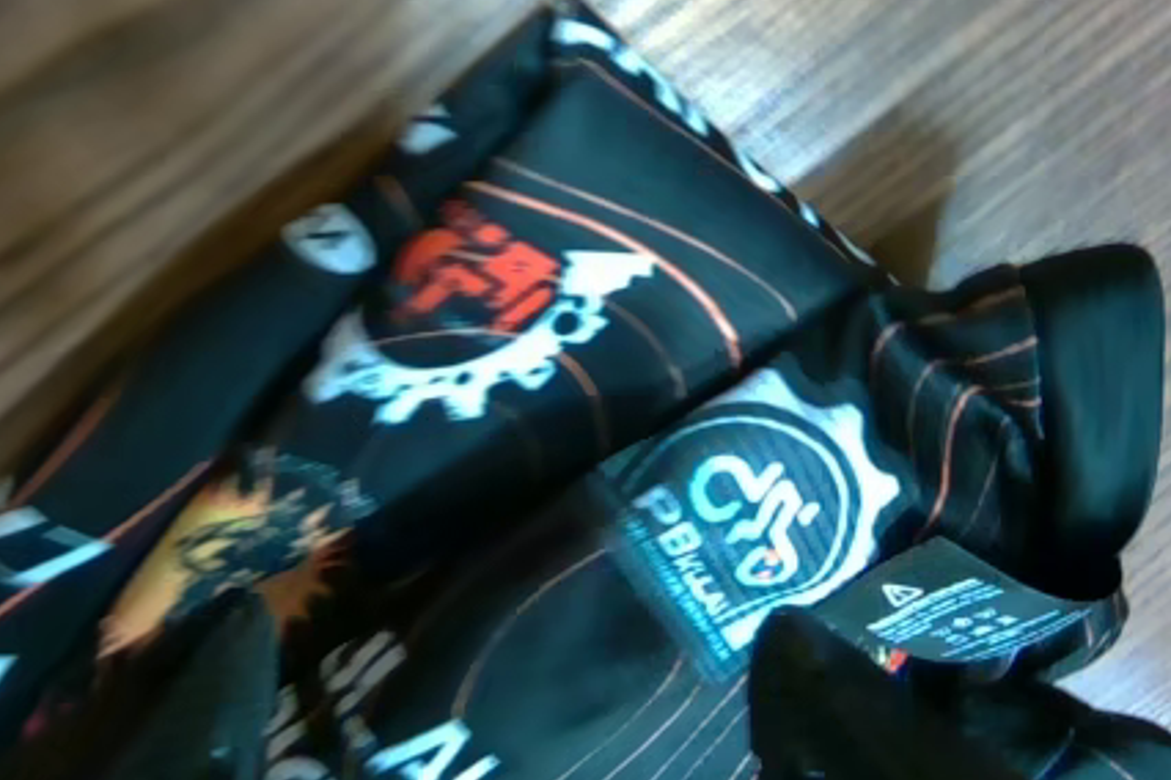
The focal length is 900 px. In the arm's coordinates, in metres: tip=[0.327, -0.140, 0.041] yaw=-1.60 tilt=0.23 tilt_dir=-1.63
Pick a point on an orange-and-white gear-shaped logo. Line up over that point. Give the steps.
Orange-and-white gear-shaped logo: pixel (520, 295)
Where the gripper would land: (453, 441)
Error right in the picture ≈ 0.009 m
Error up in the picture ≈ 0.023 m
Picture right, in the arm's axes = (cos(yaw), sin(yaw)) = (cos(-1.60), sin(-1.60)) = (-0.029, -1.000)
Picture up, in the arm's axes = (-sin(yaw), cos(yaw)) = (1.000, -0.029)
Move = error right * picture right + error up * picture up = 0.009 * (-0.029, -1.000) + 0.023 * (1.000, -0.029) = (0.023, -0.010) m
Goal = tip + move = (0.327, -0.140) + (0.023, -0.010) = (0.350, -0.150) m
Length of the move = sqrt(0.023^2 + (-0.010)^2) = 0.025 m
Already lined up (within 0.02 m)? 0.025 >= 0.02, so no
